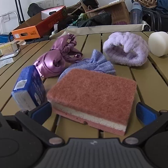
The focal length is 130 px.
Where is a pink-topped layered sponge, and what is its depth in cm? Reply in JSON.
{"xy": [94, 98], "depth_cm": 13.7}
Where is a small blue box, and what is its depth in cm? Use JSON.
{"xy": [28, 86], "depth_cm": 14.7}
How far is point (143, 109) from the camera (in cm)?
11.3
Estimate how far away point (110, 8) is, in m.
0.632
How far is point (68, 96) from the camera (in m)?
0.146
